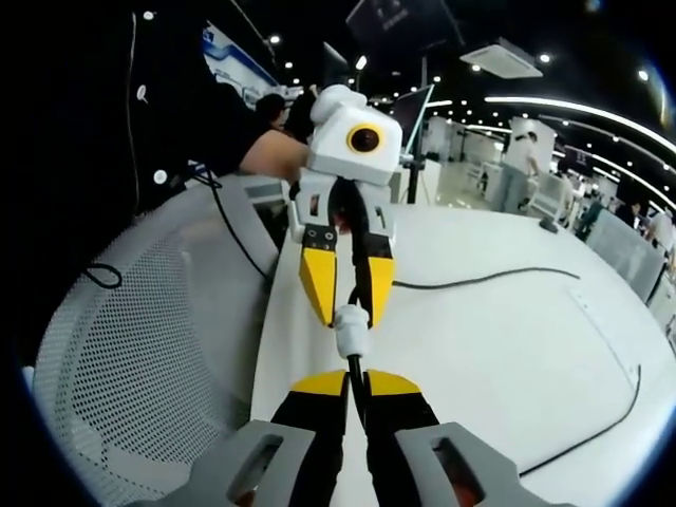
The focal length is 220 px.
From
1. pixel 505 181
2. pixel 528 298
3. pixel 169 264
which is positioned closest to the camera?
pixel 169 264

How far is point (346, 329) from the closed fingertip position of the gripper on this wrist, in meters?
0.023

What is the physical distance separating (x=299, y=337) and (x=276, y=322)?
38 mm

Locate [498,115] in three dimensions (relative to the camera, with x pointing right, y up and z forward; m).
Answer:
(4.020, 3.835, 3.908)

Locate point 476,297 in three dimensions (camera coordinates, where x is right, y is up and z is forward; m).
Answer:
(0.203, -0.056, 0.300)

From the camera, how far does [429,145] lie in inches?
196.26

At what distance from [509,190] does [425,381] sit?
3773mm

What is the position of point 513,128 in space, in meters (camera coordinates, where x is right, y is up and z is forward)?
(4.210, 3.322, 3.634)

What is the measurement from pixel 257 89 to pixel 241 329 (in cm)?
449.0

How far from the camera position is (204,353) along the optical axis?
16.9 cm

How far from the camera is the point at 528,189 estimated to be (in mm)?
2443

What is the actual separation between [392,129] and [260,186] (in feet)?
5.699

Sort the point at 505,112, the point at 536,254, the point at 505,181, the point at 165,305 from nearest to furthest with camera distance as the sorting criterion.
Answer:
the point at 165,305, the point at 536,254, the point at 505,181, the point at 505,112

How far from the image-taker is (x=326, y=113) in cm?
16.5

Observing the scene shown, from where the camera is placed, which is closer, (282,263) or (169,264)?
(169,264)

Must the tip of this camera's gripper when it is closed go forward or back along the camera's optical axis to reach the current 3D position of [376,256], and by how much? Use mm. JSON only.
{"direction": "forward", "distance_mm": 34}

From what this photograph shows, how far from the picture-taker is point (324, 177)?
0.188 metres

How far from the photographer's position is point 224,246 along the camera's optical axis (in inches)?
10.23

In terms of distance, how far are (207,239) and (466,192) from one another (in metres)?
4.764

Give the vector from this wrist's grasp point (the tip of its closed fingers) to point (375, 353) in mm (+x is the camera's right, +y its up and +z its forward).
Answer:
(28, -37, 98)

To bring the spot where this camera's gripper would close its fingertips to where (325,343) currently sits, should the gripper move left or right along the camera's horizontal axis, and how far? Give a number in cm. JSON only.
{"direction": "left", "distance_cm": 2.5}

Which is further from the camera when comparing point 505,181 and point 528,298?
point 505,181

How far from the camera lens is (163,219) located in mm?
174

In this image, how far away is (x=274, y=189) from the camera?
1.701m

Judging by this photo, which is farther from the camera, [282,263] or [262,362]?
[282,263]

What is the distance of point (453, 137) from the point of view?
4.837 meters

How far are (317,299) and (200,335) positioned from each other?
0.139 m
